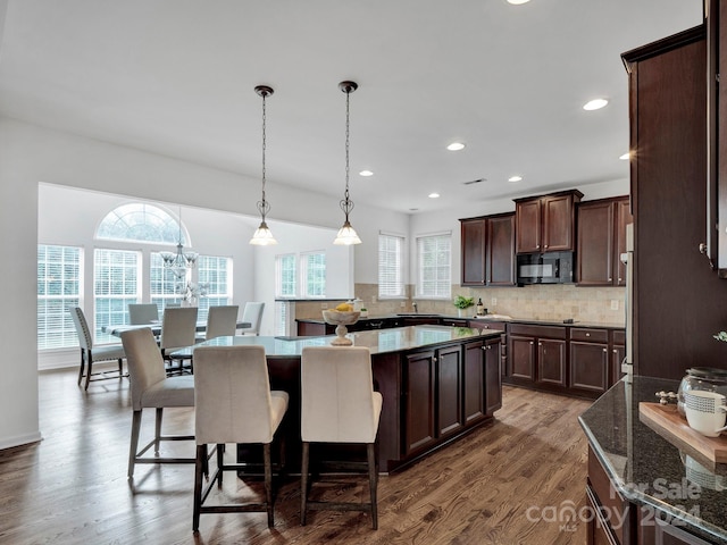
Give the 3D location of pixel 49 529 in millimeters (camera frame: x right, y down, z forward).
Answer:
(-1739, 1424, 2143)

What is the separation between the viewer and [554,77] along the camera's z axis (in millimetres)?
2588

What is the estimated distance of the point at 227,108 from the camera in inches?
120

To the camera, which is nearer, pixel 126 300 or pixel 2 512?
pixel 2 512

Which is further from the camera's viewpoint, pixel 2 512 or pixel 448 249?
pixel 448 249

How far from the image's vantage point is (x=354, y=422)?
2205 millimetres

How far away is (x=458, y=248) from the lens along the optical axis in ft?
22.0

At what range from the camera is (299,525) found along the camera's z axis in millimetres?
2213

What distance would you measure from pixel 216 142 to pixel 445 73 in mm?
2316

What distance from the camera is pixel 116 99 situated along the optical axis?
9.59 ft

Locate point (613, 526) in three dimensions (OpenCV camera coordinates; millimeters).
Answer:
(664, 673, 1025)

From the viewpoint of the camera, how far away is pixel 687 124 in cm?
160

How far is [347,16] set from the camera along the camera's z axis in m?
2.01

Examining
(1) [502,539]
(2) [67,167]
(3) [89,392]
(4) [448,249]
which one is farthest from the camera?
(4) [448,249]

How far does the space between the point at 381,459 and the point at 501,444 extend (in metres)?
1.22

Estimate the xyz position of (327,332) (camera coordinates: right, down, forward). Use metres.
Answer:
(-0.46, 0.77, 4.96)

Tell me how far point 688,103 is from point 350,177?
376 cm

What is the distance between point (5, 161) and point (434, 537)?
14.1 ft

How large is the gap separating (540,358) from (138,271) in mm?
7056

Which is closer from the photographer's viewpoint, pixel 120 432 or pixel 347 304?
pixel 347 304

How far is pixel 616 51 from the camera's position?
229 centimetres

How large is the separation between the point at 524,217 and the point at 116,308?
711 centimetres

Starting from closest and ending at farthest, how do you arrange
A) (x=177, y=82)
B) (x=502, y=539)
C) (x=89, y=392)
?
(x=502, y=539), (x=177, y=82), (x=89, y=392)
